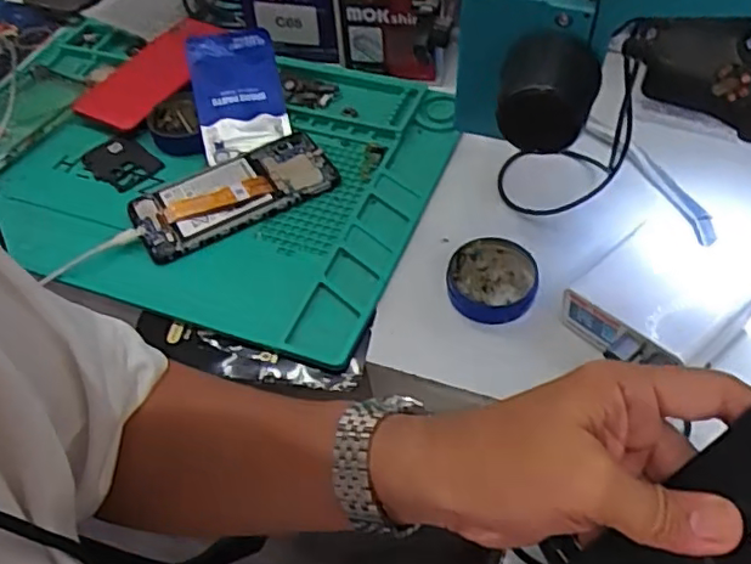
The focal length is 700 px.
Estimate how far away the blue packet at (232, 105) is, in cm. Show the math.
Endpoints: (222, 33), (248, 152)
Actual size ~ 10.7 cm
Size in the image = sqrt((248 - 222)**2 + (152 - 33)**2) = 122 px
Depth = focal length * actual size / size in the image = 700 * 10.7 / 122 = 61.4 cm
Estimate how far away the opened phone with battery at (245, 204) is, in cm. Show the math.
Endpoints: (140, 237), (325, 153)
Actual size ~ 16.4 cm
Size in the image = sqrt((325 - 140)**2 + (237 - 153)**2) = 203 px
Depth = focal length * actual size / size in the image = 700 * 16.4 / 203 = 56.6 cm
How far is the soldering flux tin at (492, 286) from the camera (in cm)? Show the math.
Endpoints: (446, 281), (538, 281)
Actual size ~ 6.5 cm
Size in the image = 538 - 446 = 92 px
Depth = focal length * actual size / size in the image = 700 * 6.5 / 92 = 49.5 cm
